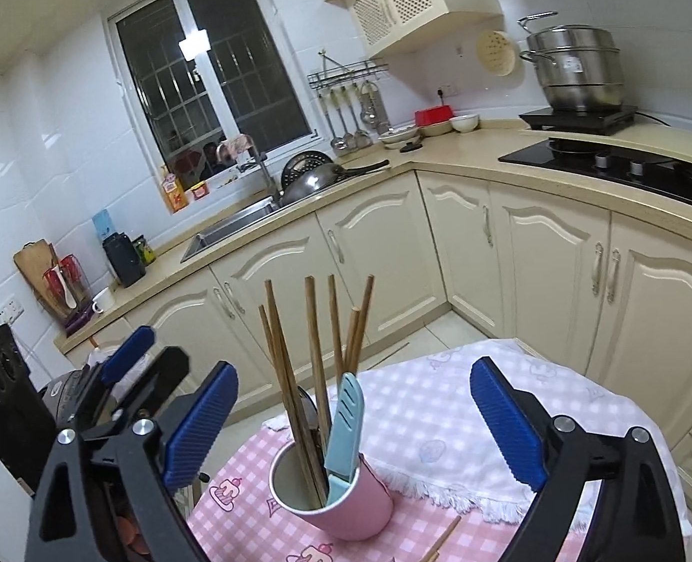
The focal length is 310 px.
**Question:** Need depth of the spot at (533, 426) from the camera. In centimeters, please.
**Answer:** 6.9

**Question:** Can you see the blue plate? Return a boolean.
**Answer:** False

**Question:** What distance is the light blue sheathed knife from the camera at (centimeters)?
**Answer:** 20.2

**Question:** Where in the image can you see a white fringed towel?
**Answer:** (452, 419)

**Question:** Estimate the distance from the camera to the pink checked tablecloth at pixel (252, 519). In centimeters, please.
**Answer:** 27.4

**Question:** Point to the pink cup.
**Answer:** (352, 509)

